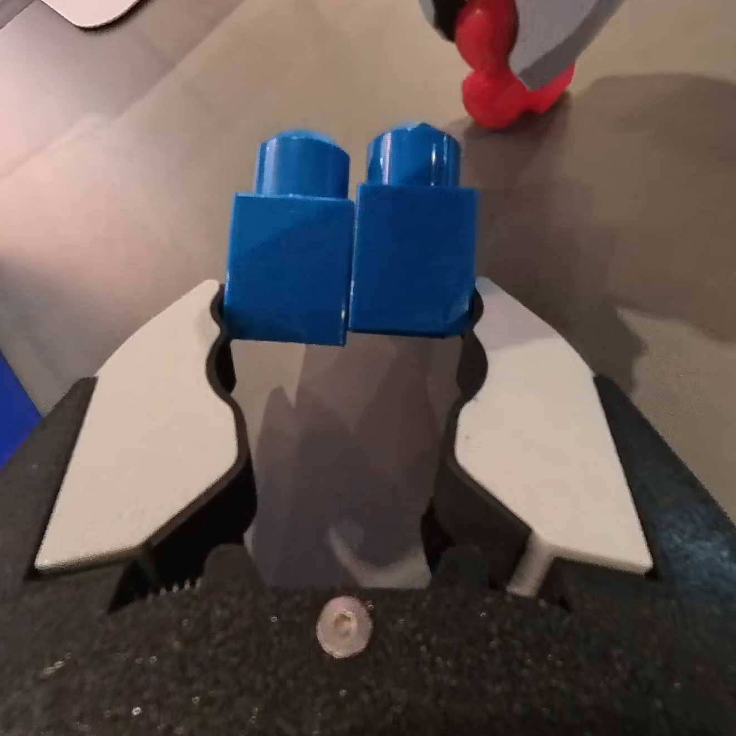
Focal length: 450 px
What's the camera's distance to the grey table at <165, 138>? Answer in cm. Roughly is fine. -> 22 cm
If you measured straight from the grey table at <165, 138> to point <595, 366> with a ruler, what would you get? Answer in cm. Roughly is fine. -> 23 cm
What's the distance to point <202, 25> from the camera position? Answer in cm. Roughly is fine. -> 24 cm
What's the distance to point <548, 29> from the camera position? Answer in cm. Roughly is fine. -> 11 cm
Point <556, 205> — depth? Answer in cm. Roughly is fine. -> 18 cm
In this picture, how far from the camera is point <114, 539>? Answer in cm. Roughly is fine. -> 6 cm
